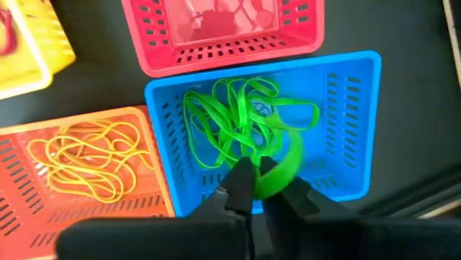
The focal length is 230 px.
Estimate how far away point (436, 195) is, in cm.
24.6
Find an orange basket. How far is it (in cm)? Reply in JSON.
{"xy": [39, 210], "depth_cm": 22.4}
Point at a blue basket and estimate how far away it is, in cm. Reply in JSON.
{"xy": [333, 80], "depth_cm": 19.4}
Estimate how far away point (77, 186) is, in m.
0.229
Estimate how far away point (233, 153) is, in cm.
21.6
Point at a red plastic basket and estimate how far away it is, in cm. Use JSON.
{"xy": [194, 35], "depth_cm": 18.8}
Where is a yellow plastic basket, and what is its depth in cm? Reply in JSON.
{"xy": [44, 55], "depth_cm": 14.0}
